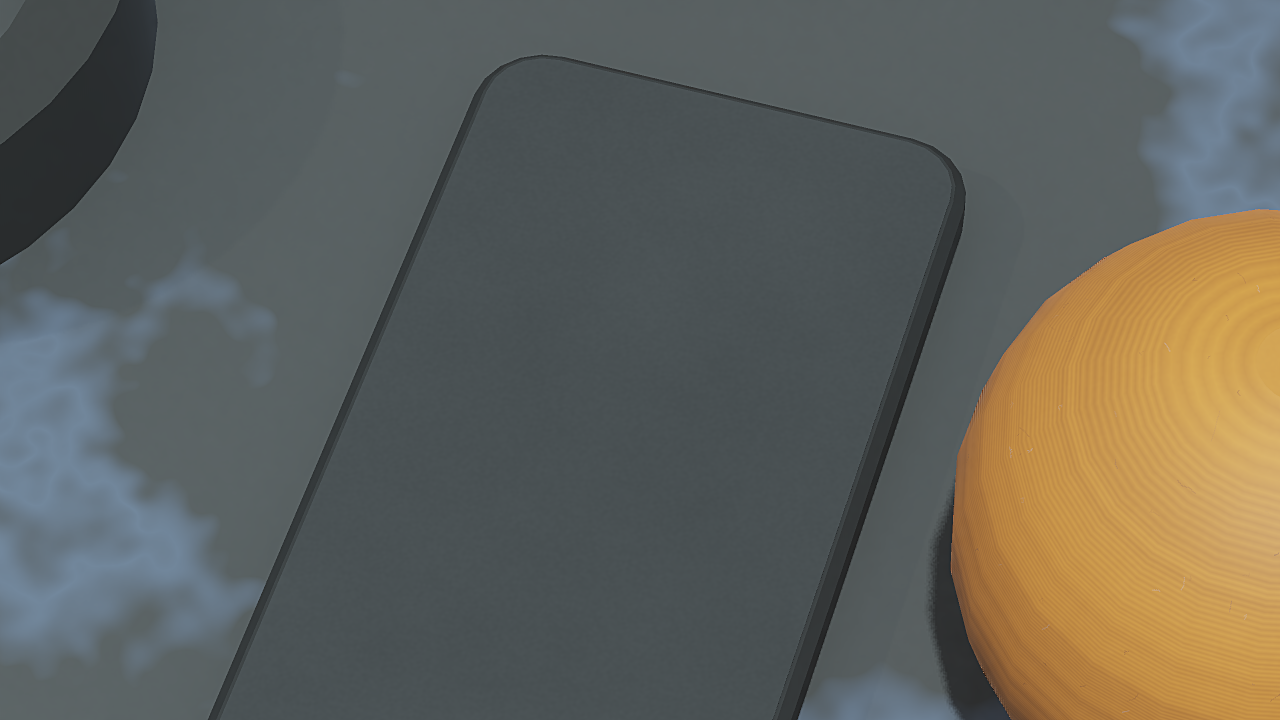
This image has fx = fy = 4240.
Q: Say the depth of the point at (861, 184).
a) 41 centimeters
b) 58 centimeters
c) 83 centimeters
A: b) 58 centimeters
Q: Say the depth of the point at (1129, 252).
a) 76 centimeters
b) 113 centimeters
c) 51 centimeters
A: c) 51 centimeters
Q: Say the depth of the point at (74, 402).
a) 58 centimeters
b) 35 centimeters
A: a) 58 centimeters
